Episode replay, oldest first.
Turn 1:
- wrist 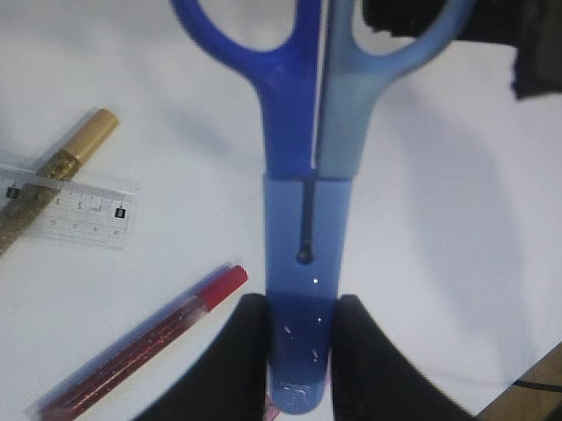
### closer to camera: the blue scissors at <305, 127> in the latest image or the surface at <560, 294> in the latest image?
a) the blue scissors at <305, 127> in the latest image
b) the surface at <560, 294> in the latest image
a)

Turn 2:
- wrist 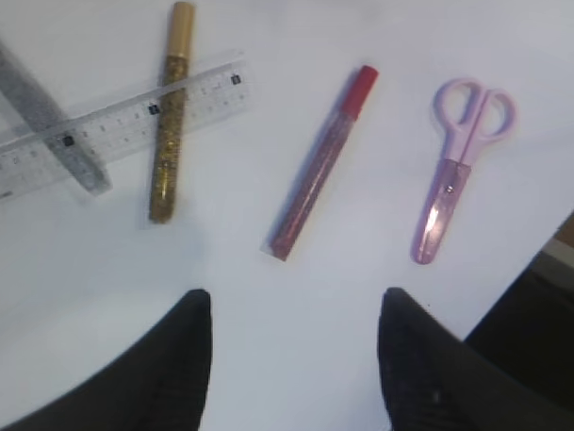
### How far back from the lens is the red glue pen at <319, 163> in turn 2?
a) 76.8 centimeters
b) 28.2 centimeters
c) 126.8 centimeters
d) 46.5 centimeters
b)

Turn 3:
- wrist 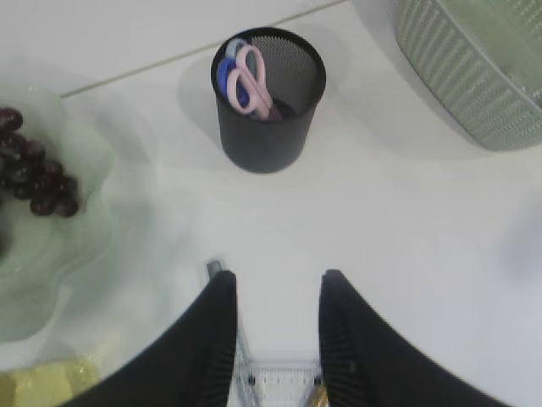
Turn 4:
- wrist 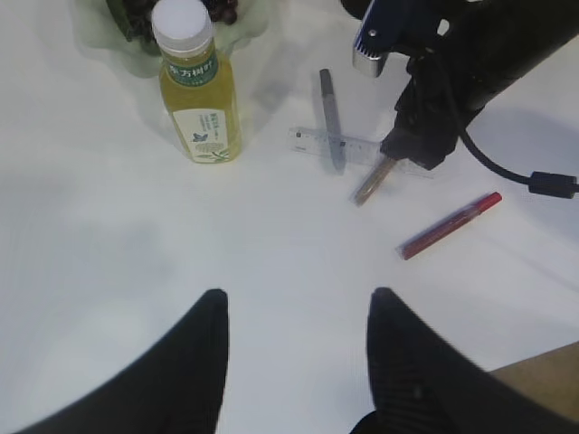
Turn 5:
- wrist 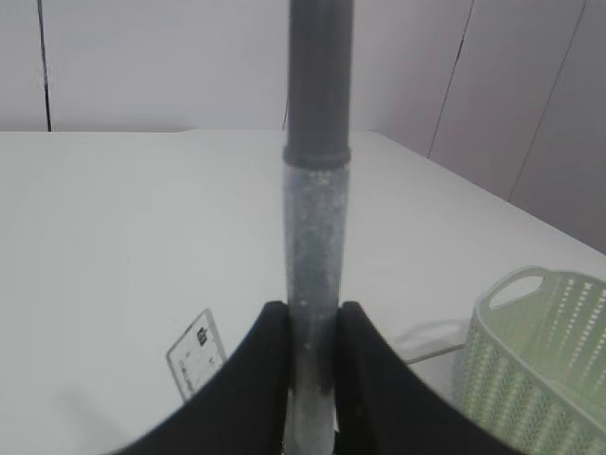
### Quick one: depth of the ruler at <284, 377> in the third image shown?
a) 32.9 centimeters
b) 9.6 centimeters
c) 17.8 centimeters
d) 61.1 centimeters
a)

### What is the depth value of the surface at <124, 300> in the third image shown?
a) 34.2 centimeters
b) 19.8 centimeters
a)

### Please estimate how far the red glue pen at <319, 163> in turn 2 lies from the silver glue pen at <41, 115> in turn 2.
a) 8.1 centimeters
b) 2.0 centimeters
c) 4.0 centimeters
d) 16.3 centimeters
d)

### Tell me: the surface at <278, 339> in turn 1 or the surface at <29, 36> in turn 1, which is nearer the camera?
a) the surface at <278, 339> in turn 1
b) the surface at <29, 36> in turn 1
a)

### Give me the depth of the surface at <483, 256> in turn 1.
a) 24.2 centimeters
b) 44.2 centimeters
b)

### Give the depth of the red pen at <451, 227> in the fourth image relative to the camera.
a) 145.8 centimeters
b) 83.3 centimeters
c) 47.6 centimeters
c)

